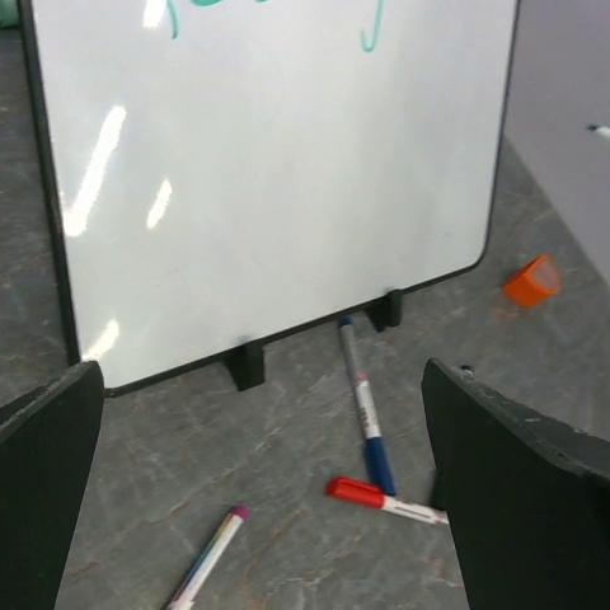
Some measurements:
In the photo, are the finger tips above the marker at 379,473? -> yes
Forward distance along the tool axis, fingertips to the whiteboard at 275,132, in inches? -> 8.6in
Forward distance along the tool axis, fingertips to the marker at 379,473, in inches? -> 3.0in
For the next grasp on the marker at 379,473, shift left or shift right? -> right
